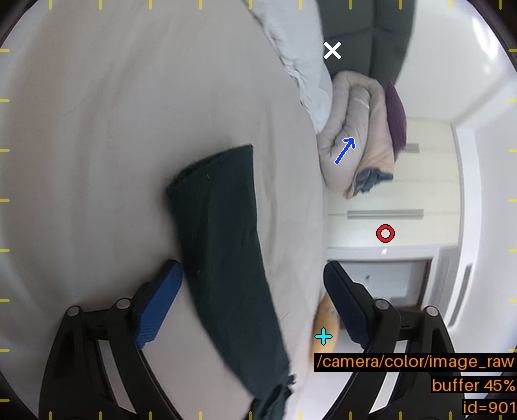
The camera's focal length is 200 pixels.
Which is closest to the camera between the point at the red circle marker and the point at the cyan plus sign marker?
Pretty sure it's the point at the cyan plus sign marker.

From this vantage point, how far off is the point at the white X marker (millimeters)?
Roughly 768 mm.

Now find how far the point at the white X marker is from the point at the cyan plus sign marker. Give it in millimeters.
Roughly 1503 mm in a straight line.

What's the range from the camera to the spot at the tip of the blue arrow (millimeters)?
It's about 922 mm away.

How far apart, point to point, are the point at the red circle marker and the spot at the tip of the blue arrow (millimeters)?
The distance is about 1825 mm.

